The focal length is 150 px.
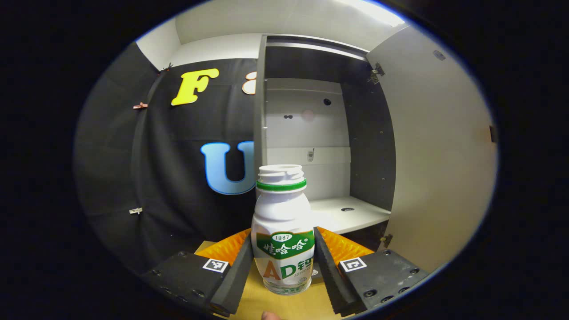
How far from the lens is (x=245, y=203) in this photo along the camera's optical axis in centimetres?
64.7

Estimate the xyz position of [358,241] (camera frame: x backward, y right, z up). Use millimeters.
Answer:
(-406, 288, -344)

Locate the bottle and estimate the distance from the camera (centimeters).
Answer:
(282, 231), 8.7 centimeters

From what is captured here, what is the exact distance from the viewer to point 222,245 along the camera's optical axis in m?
0.10

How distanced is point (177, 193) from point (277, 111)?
26.41 inches

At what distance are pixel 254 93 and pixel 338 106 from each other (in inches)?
18.22

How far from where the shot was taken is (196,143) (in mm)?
610

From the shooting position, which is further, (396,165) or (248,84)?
(248,84)

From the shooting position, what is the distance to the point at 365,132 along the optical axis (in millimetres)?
436

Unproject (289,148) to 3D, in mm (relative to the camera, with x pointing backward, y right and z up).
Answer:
(-522, 21, 56)

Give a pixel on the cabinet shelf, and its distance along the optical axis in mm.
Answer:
(342, 213), 375 mm

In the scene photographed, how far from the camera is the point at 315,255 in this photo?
10.1cm

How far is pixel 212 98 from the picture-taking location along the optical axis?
0.64 metres

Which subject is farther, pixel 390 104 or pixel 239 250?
pixel 390 104

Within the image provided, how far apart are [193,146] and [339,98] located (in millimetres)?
746

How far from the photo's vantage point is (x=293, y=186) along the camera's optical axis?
0.10 m

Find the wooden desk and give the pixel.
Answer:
(258, 298)

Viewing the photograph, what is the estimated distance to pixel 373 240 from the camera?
330 millimetres

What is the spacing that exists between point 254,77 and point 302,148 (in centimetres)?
61.6

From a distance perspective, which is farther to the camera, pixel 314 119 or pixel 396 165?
pixel 314 119
